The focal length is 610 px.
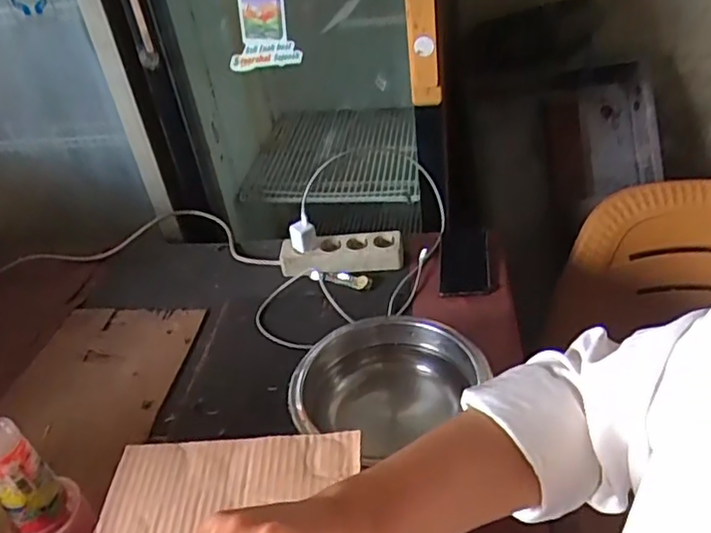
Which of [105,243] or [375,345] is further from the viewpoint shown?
[105,243]

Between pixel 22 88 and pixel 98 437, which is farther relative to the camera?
pixel 22 88

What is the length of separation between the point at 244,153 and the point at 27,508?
35.52 inches

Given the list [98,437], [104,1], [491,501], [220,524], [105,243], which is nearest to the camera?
[220,524]

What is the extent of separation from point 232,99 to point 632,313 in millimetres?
894

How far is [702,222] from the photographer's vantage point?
3.633ft

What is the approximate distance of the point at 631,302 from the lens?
1.127 meters

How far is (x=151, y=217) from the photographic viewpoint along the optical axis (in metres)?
1.177

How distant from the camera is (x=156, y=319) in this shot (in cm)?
95.8

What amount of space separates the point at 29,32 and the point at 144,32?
8.64 inches

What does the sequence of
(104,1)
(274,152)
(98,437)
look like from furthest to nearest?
(274,152)
(104,1)
(98,437)

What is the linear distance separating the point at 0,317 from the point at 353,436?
0.871 m

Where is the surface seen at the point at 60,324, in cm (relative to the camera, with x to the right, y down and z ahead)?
(-47.1, 9.2, 97.0)

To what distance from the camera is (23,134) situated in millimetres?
1119

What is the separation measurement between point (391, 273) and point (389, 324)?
0.220 metres

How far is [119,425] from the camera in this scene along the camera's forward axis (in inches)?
30.86

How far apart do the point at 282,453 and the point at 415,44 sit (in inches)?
23.70

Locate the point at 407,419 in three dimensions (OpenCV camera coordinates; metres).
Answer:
(0.062, 0.182, 0.736)

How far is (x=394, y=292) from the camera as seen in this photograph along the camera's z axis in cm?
97.7

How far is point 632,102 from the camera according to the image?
1.587 m

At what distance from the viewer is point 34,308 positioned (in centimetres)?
111.6

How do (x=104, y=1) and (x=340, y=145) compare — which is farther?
(x=340, y=145)

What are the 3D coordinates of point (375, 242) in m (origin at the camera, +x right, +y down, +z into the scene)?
(0.032, -0.040, 1.002)
